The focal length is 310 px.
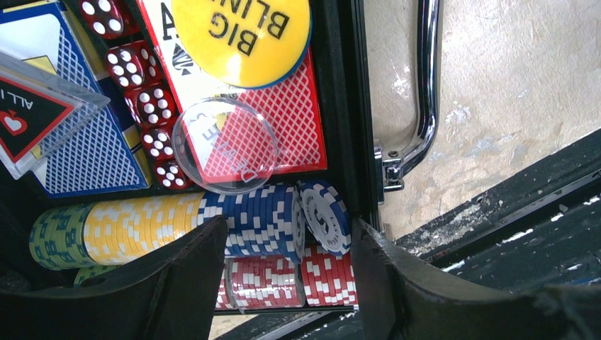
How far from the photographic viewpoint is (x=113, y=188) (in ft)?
0.544

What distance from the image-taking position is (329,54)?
4.33 inches

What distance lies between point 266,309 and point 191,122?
122 mm

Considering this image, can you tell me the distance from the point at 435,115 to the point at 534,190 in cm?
8.7

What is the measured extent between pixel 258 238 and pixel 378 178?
6.5 centimetres

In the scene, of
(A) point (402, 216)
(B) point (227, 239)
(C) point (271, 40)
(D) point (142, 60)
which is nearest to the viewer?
(C) point (271, 40)

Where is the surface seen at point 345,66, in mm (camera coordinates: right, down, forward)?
(15, -40, 116)

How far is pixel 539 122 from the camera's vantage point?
0.517 ft

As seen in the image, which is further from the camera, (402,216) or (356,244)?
(402,216)

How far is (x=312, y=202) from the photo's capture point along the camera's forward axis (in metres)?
0.149

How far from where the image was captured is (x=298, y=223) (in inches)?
6.10

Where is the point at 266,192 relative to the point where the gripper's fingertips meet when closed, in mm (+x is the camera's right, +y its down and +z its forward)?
(-11, -14, 6)

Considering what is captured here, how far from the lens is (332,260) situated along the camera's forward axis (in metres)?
0.168

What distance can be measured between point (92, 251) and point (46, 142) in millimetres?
62

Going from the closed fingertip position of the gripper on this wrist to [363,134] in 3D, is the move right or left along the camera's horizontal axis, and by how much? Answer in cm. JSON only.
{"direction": "right", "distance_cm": 3.4}

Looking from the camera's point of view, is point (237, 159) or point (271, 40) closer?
point (271, 40)

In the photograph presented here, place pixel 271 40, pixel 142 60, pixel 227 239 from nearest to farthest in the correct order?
pixel 271 40
pixel 142 60
pixel 227 239

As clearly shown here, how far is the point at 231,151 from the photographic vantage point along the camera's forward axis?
5.71 inches

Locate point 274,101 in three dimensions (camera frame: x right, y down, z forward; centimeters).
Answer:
(-1.3, -3.1, 13.4)

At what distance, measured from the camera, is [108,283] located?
0.069m

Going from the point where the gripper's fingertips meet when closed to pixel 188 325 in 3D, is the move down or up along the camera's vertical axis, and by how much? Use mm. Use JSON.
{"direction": "down", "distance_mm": 24}

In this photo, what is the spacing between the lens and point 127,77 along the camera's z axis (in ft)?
0.438

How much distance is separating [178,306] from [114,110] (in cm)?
10.4

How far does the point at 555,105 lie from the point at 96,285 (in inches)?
7.98

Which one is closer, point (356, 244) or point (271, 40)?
point (271, 40)

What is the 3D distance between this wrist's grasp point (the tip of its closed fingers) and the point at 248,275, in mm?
49

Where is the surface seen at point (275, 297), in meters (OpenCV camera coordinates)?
(-0.017, 0.071, 0.172)
